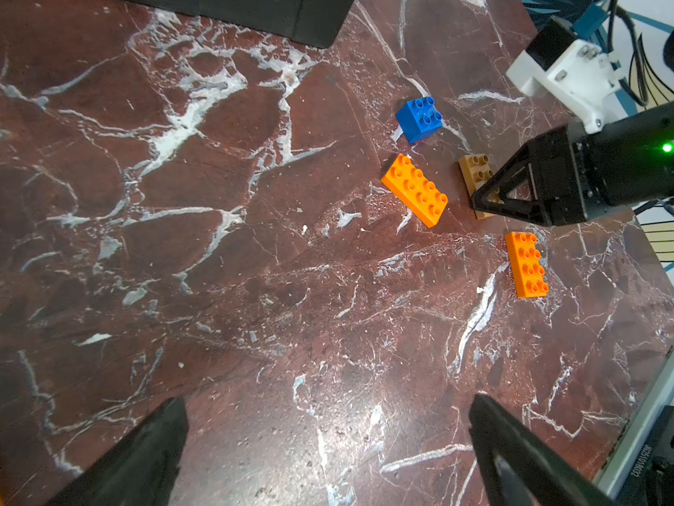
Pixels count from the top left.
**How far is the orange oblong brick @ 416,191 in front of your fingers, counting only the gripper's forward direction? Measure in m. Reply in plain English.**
Projected onto the approach axis, the distance from the fingertips to the orange oblong brick @ 416,191 comes to 0.199 metres.

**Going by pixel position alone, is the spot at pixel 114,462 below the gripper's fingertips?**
Yes.

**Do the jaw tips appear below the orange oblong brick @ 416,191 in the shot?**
Yes.

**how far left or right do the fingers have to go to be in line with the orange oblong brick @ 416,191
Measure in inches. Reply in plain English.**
With respect to the gripper tips, the lateral displacement of the orange oblong brick @ 416,191 is 3.3 inches right.

